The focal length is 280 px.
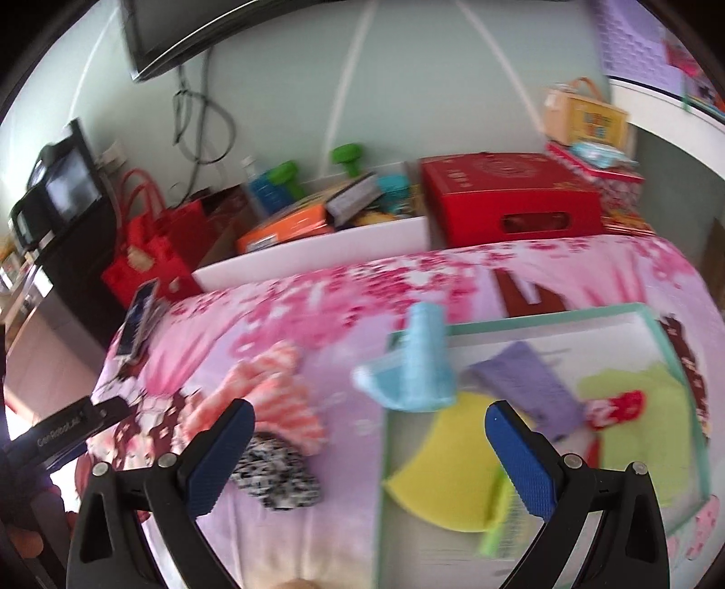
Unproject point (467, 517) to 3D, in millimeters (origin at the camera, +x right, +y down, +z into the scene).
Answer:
(62, 122, 133)

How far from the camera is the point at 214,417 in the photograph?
0.205 metres

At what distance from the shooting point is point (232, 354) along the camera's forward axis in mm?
316

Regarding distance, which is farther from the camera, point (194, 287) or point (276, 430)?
point (194, 287)

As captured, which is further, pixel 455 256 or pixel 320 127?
pixel 320 127

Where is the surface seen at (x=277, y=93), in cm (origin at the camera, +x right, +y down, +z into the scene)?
(-20.2, -51.0, 44.8)

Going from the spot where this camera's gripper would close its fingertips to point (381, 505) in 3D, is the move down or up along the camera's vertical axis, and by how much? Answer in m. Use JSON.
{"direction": "down", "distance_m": 0.086}

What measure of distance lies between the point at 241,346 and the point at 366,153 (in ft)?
1.673

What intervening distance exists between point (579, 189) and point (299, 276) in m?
0.521

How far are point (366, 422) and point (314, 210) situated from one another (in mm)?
294

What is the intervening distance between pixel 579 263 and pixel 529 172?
10.04 inches

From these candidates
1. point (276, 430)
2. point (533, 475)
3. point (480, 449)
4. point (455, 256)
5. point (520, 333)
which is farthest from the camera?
point (455, 256)

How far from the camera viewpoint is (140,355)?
36.3 cm

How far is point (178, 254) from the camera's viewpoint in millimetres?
405

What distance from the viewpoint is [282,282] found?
40.1 cm

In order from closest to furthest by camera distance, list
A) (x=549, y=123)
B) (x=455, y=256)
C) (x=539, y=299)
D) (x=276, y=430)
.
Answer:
(x=276, y=430) → (x=539, y=299) → (x=455, y=256) → (x=549, y=123)

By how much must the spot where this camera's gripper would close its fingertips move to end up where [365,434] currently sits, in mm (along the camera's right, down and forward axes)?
(-3, 60, 92)

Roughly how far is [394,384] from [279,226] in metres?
0.345

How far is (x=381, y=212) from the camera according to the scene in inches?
19.33

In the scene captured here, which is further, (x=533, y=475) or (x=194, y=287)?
(x=194, y=287)

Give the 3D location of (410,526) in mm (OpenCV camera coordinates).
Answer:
(31, 149, 159)

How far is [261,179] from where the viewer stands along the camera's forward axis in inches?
21.78

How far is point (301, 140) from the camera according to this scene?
539mm

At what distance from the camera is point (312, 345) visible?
0.301 metres

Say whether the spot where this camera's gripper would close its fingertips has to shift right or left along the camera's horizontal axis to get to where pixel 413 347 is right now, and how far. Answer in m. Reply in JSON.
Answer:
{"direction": "right", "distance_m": 0.031}

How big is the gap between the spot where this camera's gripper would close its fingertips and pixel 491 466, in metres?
0.102

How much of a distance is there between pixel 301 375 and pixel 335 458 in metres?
0.098
